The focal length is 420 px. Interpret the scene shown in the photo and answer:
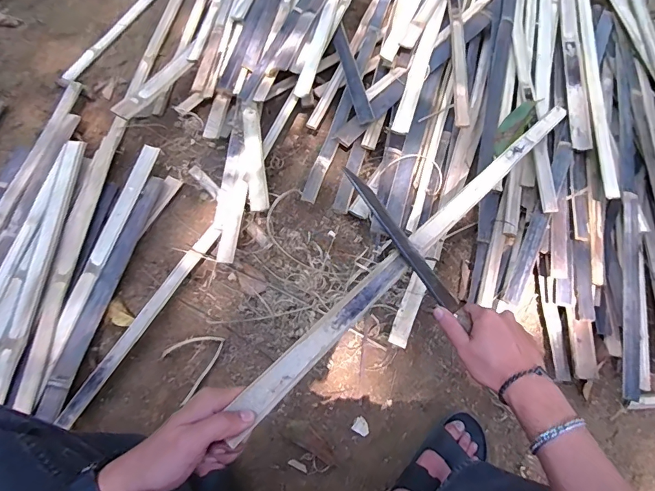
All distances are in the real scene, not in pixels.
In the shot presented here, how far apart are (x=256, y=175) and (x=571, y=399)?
2.337 ft

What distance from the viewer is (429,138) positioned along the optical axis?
2.811 feet

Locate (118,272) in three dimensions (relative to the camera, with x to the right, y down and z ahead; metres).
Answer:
(-0.390, 0.051, 0.835)

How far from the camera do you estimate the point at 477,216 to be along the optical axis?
0.807 metres

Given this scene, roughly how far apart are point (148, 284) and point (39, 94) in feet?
1.894

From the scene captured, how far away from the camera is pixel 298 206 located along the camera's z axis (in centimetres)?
87.5

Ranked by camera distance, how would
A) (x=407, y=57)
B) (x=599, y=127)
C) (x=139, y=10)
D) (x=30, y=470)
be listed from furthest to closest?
(x=139, y=10) → (x=407, y=57) → (x=599, y=127) → (x=30, y=470)

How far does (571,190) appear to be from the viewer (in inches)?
30.52

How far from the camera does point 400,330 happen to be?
723 mm

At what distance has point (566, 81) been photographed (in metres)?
0.867

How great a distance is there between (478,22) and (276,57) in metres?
0.484

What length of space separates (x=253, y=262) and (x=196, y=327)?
15.7 cm

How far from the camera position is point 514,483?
0.523m

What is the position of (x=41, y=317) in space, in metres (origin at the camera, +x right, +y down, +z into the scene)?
(-0.509, 0.130, 0.808)

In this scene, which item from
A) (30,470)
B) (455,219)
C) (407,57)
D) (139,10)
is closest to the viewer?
(30,470)

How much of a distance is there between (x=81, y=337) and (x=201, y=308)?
0.663 ft

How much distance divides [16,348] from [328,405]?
55.2 centimetres

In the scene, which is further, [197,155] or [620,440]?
[197,155]

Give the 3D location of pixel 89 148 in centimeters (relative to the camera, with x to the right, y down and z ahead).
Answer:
(-50.0, -20.5, 94.2)

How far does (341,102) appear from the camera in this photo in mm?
931

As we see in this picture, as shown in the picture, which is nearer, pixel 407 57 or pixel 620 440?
pixel 620 440

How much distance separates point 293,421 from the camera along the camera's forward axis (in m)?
0.749

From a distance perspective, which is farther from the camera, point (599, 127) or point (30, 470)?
point (599, 127)
